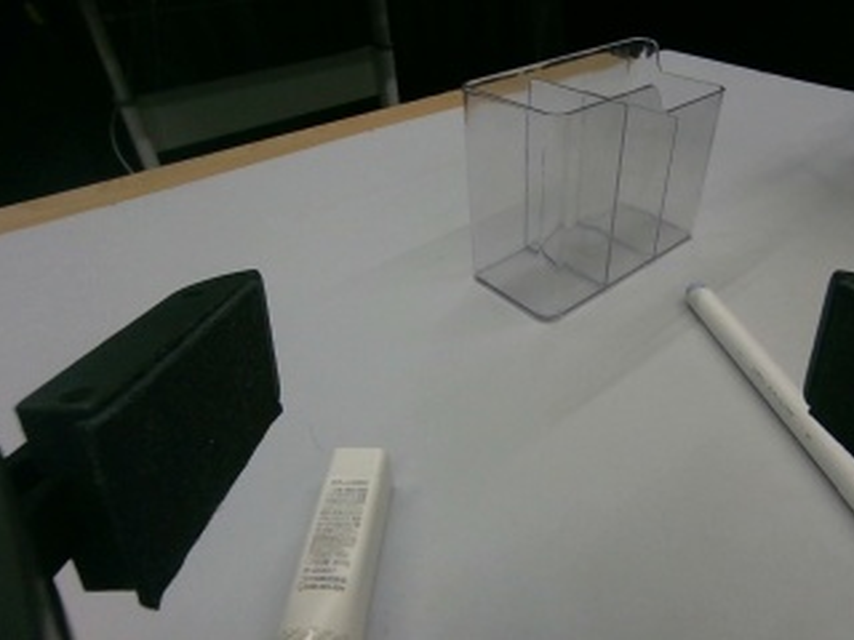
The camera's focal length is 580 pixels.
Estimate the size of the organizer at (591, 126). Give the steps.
Real size ≈ 12.5 cm
Opposite edges: (588, 52), (605, 289)
Apparent size = √((605 - 588)² + (289 - 52)²) = 238 px
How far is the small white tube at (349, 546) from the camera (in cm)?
16.8
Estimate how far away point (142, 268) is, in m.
0.334
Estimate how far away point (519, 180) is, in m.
0.253
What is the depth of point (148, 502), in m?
0.063
